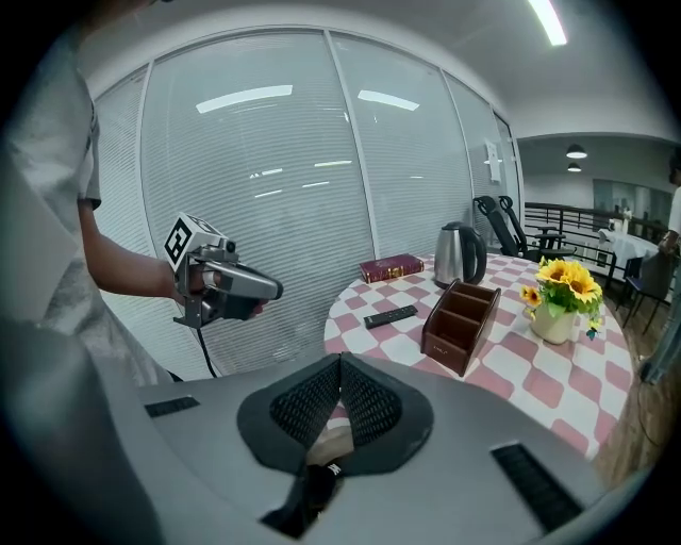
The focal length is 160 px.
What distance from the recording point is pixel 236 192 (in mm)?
582

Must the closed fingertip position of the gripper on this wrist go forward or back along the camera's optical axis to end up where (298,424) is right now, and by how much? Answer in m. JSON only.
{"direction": "back", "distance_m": 0.041}

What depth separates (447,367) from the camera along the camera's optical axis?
9.98 inches

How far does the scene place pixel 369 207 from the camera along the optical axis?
31.57 inches

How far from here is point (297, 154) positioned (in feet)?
2.046

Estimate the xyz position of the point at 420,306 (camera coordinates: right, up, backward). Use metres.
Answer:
(0.245, -0.093, -0.463)

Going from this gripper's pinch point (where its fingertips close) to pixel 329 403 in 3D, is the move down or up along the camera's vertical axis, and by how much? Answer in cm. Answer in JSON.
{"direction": "down", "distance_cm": 3.2}

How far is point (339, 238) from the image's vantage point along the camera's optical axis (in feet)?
2.616

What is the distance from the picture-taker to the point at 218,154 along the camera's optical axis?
0.505m

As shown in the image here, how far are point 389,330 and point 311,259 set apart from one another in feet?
1.684

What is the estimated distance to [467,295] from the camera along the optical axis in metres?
0.306

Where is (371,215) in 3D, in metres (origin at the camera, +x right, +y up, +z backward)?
(0.164, 0.319, -0.818)

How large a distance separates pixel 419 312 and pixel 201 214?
36.23 inches

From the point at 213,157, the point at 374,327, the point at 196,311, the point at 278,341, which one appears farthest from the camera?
the point at 278,341

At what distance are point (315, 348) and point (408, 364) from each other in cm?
73.6

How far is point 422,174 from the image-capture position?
868 mm

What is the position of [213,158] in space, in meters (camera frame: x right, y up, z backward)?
(-0.555, 0.513, -0.500)

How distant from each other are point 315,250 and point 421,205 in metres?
0.731

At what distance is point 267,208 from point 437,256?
2.354 feet

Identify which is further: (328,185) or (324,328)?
(324,328)

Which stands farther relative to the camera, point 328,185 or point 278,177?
point 328,185

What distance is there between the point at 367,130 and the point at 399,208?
46.8 centimetres

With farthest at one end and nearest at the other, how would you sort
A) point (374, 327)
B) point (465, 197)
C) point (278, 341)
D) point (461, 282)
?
point (465, 197) > point (278, 341) > point (374, 327) > point (461, 282)

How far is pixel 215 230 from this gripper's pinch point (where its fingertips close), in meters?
0.271

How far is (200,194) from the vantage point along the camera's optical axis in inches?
20.64

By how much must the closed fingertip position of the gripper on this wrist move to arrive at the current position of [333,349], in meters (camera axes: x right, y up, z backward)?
(-0.011, -0.129, -0.271)

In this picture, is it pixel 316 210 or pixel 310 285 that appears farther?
pixel 310 285
